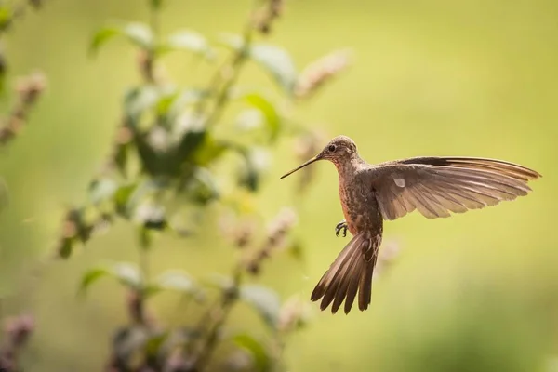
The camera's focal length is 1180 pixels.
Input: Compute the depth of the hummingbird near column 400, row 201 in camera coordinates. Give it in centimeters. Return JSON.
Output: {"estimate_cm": 102.4}
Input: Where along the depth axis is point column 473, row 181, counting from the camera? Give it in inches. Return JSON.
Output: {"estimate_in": 37.8}
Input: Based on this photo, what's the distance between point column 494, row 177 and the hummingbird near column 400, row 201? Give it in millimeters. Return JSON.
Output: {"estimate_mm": 107}
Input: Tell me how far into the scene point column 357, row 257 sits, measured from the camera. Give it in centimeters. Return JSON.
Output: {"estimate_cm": 94.7}
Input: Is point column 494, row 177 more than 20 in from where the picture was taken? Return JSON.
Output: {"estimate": true}
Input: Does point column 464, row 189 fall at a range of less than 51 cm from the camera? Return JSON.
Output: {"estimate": false}
